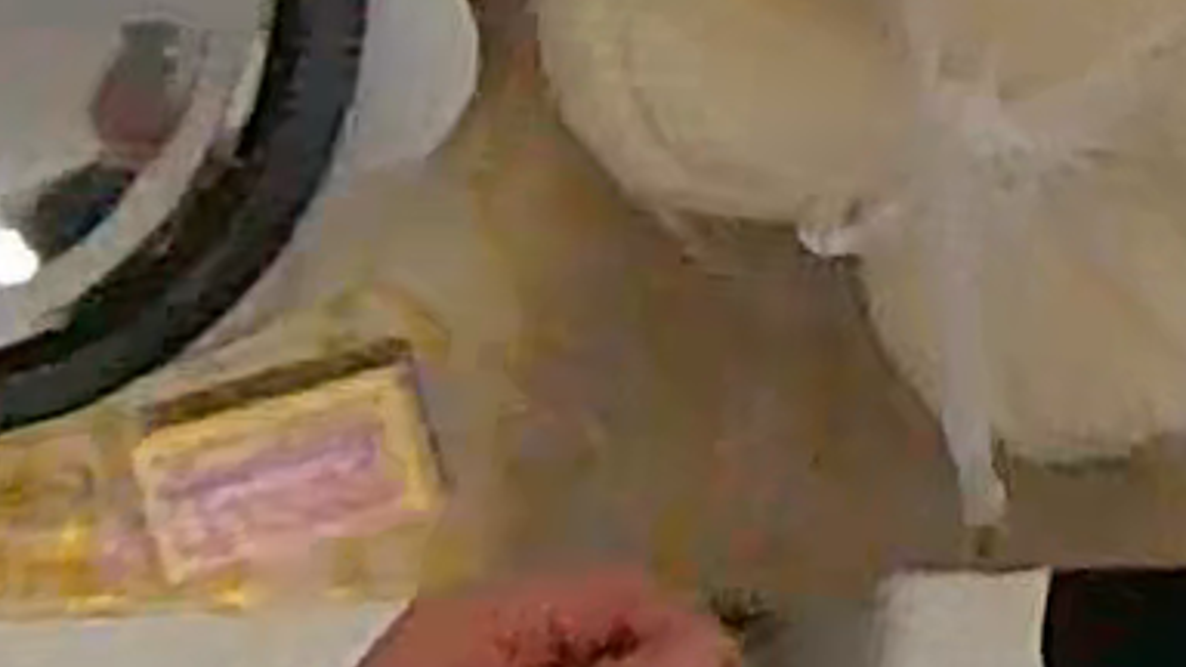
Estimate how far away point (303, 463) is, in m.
0.738
